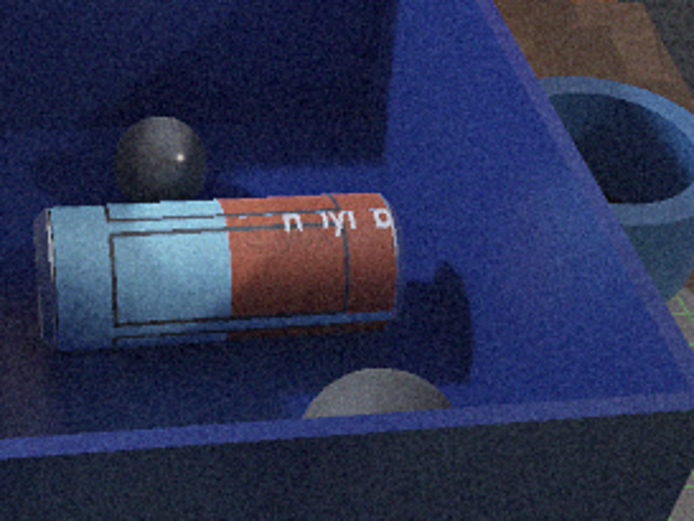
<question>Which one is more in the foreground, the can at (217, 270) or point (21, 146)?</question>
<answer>The can at (217, 270)</answer>
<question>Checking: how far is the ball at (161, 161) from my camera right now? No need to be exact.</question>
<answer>0.53 metres</answer>
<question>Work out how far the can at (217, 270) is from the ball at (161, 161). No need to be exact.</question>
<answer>0.08 metres</answer>
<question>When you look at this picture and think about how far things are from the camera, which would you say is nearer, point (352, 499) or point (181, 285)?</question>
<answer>Point (352, 499)</answer>
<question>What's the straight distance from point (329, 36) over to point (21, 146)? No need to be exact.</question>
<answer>0.15 metres</answer>
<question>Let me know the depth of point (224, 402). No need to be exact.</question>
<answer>0.48 metres</answer>
